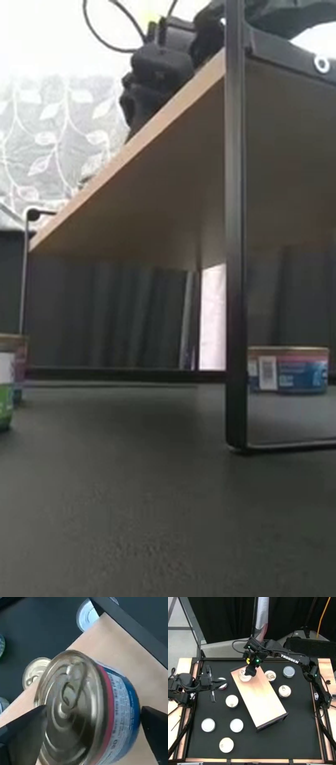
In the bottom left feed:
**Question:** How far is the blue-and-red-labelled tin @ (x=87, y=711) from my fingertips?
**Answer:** 2.2 cm

